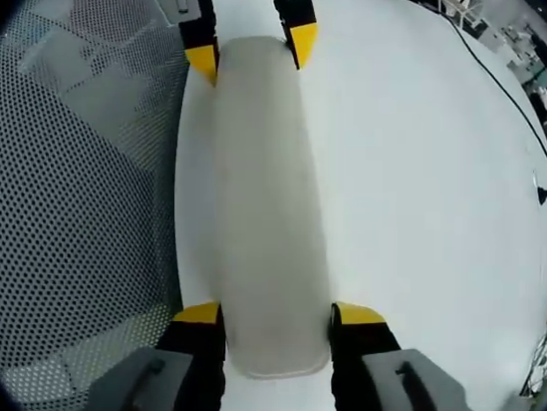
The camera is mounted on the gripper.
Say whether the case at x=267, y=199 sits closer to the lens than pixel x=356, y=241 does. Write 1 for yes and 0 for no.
1
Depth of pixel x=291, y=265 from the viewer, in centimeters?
Depth: 9.5cm.
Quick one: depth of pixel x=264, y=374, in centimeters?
Approximately 8.5cm.
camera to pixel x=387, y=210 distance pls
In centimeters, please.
Pixel x=387, y=210 sits about 13.3cm away.
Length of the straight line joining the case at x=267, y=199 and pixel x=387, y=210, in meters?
About 0.089m, straight-line.
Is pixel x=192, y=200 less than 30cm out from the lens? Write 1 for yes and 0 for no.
1
